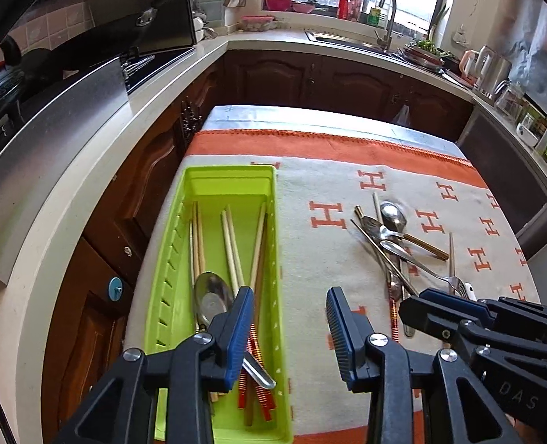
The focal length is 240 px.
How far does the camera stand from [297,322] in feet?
0.73

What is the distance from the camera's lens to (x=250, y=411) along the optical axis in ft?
0.54

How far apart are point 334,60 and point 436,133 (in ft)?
1.96

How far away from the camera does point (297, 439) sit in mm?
149

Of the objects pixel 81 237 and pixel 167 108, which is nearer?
pixel 81 237

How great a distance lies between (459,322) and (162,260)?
23.8cm

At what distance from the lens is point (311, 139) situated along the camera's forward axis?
0.42m

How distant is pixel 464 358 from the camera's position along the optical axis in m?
0.07

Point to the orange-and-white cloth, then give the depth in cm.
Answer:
(327, 188), 34.4 cm

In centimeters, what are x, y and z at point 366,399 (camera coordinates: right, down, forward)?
(8.8, 17.1, 17.2)

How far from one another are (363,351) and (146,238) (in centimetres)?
42.7

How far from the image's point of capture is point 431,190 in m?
0.37

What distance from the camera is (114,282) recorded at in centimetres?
29.1

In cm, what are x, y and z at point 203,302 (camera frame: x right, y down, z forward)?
(-6.6, 7.3, 20.6)

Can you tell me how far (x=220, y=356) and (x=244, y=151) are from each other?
356mm

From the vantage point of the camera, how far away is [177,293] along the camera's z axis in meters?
0.23

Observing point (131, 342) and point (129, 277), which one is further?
point (129, 277)

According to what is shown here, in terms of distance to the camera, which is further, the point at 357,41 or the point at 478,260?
the point at 357,41
